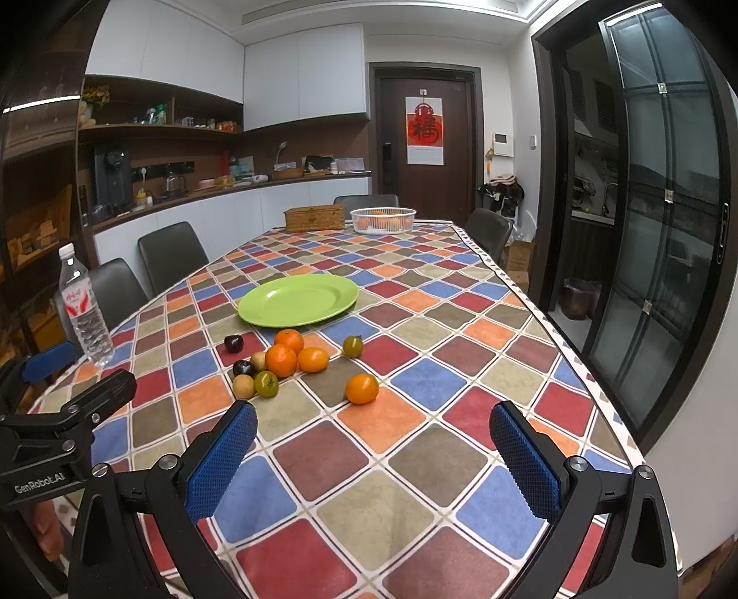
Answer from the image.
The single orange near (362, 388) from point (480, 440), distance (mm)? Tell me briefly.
Approximately 128 millimeters.
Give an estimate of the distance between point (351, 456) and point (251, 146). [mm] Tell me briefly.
Straight line: 2692 millimeters.
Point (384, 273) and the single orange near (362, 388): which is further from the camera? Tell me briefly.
Looks like point (384, 273).
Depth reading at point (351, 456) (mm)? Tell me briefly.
229 millimeters or so.
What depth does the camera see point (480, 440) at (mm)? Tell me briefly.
It's 237 millimeters away.
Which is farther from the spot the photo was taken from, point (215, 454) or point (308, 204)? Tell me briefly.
I'd go with point (308, 204).
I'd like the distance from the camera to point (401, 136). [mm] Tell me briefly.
2151 millimeters, roughly.
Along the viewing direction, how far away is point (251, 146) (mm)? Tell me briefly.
I'd say 2054 millimeters.
